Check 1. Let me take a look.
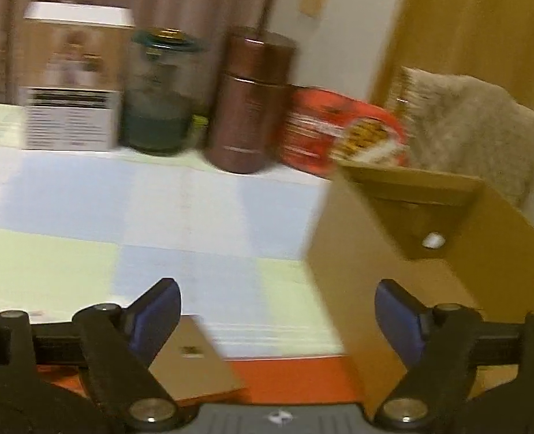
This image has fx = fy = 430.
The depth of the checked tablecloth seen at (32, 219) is 42.0 centimetres.
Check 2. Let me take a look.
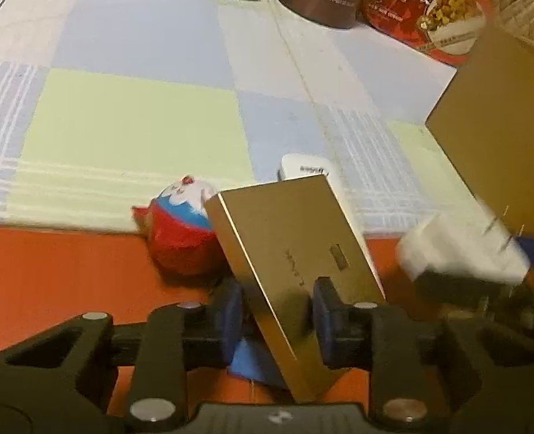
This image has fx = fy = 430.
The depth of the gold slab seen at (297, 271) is 16.3 centimetres.
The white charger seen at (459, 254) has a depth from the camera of 18.5 centimetres.
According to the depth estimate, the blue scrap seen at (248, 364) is 19.1 centimetres from the camera.
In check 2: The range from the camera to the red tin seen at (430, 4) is 51.7 centimetres.
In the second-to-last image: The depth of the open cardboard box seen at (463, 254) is 51.3 centimetres.
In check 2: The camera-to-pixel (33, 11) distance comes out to 30.9 centimetres.
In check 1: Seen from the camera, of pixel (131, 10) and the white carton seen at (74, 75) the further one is pixel (131, 10).
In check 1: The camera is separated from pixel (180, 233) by 47.5 centimetres.
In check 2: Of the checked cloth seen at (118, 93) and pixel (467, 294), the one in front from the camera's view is pixel (467, 294).
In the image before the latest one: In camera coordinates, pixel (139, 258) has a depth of 42.5 centimetres.
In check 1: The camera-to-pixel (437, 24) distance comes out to 67.8 centimetres.
